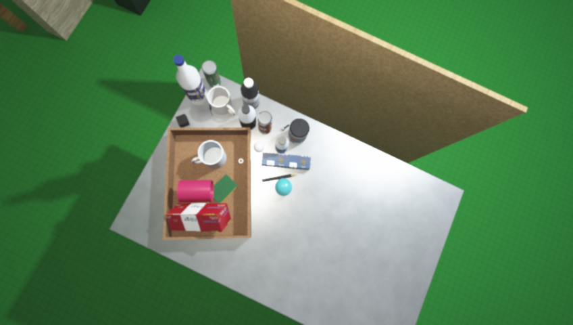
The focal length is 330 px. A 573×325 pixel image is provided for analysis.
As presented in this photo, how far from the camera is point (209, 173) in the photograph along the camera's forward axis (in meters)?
1.264

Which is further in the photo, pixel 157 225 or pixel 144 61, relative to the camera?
pixel 144 61

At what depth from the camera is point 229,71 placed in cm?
222.5

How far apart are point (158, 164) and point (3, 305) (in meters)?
1.527

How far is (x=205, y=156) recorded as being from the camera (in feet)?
4.171

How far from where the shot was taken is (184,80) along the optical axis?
110.9 centimetres

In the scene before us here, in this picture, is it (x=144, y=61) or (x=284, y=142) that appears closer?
(x=284, y=142)

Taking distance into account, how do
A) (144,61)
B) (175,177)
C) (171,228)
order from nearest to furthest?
(171,228) < (175,177) < (144,61)

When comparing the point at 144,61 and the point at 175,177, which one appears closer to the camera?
the point at 175,177

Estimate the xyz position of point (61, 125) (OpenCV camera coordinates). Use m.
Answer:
(-1.426, -0.233, 2.096)

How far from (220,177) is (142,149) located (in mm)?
1071

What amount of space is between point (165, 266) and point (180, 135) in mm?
1053

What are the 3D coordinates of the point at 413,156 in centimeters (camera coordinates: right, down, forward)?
(76.8, -3.9, 200.7)

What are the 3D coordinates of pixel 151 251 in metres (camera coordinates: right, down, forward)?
(-0.810, 0.534, 1.990)

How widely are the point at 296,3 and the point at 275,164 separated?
0.593 meters

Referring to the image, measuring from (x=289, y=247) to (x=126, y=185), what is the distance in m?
1.307

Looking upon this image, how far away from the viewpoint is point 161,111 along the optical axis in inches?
84.62

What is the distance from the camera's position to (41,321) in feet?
6.196

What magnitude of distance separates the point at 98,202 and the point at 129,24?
1.203m

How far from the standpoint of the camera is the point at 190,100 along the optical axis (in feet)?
4.227

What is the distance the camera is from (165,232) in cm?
114.7

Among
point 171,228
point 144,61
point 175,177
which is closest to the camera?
point 171,228

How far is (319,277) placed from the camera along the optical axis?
122.0 cm
